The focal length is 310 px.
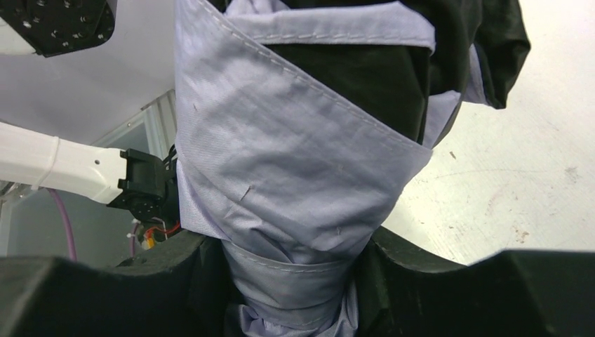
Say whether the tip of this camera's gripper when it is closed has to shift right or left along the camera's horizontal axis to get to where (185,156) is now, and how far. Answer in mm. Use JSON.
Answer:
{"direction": "left", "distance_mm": 29}

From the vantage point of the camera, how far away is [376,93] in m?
0.074

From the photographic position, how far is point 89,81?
0.597m

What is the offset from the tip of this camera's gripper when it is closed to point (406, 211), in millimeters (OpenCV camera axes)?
(153, 41, 261)

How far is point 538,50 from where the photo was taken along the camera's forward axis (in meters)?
0.428

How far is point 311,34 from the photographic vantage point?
7.0cm

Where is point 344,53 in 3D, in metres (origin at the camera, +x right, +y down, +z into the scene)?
(0.012, -0.027, 0.072)

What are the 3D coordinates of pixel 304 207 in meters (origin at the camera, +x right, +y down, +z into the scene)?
(0.003, 0.011, 0.084)

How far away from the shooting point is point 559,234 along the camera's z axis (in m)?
0.341

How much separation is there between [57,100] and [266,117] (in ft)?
2.344

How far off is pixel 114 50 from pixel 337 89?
63.5 centimetres

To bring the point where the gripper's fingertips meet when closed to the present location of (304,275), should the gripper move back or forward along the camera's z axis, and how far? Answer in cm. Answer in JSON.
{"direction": "back", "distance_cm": 5.7}

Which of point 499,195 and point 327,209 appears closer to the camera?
point 327,209

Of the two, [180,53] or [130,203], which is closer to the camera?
[180,53]

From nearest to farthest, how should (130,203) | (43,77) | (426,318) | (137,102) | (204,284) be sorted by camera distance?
(426,318), (204,284), (130,203), (43,77), (137,102)

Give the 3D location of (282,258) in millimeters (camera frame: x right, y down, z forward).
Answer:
(-4, 27, 91)

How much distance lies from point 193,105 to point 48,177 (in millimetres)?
382

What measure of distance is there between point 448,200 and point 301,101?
1.263 feet

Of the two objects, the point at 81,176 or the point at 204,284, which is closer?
the point at 204,284

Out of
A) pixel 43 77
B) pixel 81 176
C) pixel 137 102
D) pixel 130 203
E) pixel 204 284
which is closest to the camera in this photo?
pixel 204 284

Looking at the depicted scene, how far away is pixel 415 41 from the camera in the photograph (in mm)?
71

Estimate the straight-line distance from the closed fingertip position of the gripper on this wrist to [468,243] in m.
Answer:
0.317

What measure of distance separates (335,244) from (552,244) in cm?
38.3

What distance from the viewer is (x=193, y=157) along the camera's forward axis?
0.286 ft

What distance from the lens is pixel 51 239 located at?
0.650 meters

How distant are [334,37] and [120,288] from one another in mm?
65

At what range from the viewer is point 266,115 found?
0.076 m
